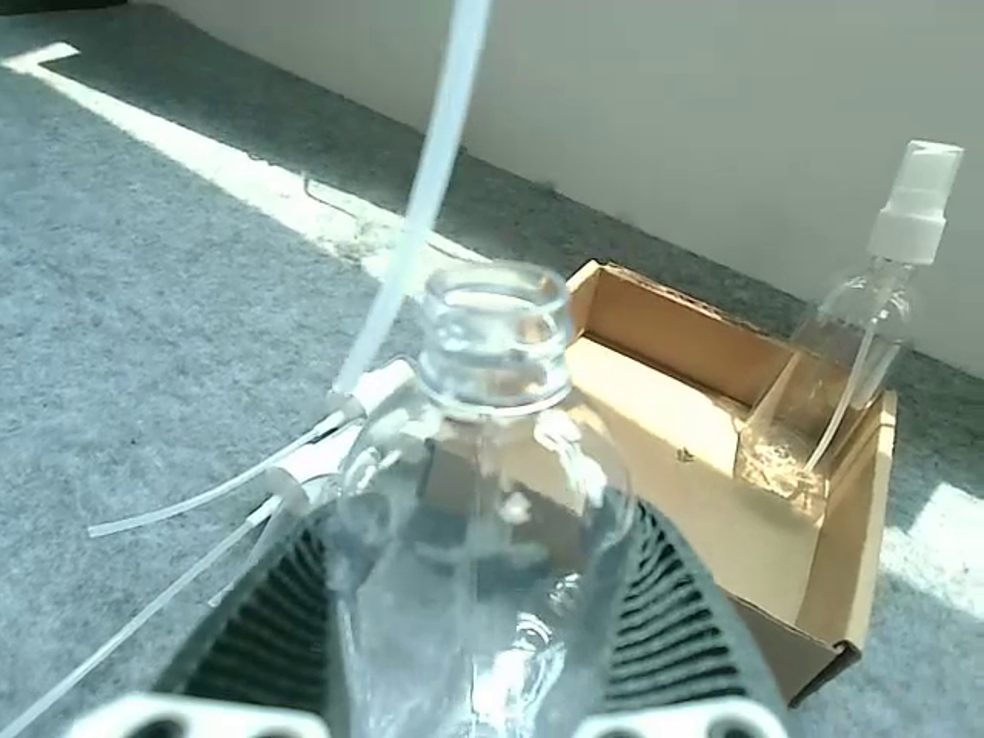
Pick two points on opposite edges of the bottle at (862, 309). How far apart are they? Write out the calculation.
Actual size ≈ 15.1 cm
Opposite edges: (771, 491), (945, 145)
Size in pixels = sqrt((945 - 771)^2 + (491 - 145)^2) = 387 px
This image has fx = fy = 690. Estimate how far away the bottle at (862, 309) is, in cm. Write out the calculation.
Depth = focal length * actual size / size in pixels = 690 * 15.1 / 387 = 26.9 cm
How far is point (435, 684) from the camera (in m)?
0.103
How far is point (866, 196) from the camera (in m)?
0.400
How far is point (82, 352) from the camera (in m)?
0.296
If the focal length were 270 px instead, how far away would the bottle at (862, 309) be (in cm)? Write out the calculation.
Depth = focal length * actual size / size in pixels = 270 * 15.1 / 387 = 10.5 cm
